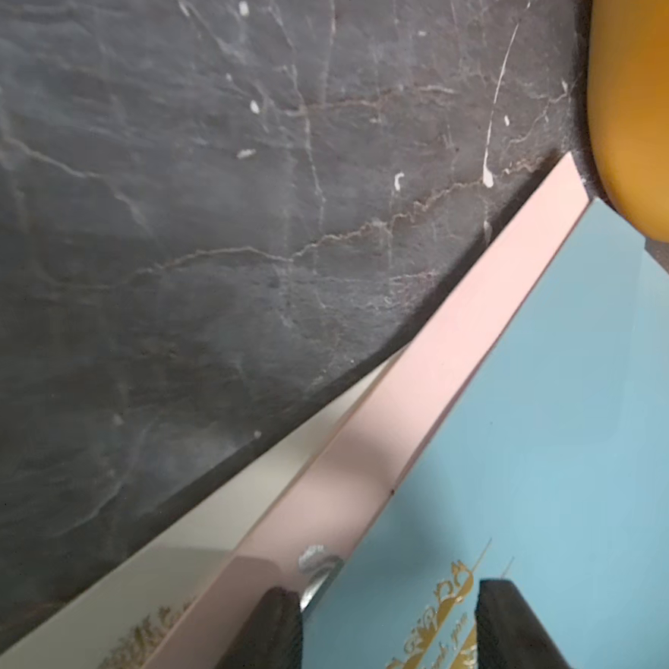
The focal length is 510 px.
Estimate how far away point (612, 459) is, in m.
0.148
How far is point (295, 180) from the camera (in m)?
0.093
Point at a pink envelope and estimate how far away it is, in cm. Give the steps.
Pixel: (330, 503)
Edge pixels: (298, 475), (365, 531)
Apparent size = sqrt((365 - 298)^2 + (531 - 475)^2) = 87 px
Actual size ≈ 1.8 cm
Distance = focal length * actual size / apparent size = 510 * 1.8 / 87 = 10.6 cm
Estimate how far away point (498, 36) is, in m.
0.122
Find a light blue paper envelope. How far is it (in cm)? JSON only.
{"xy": [619, 462], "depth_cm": 15.0}
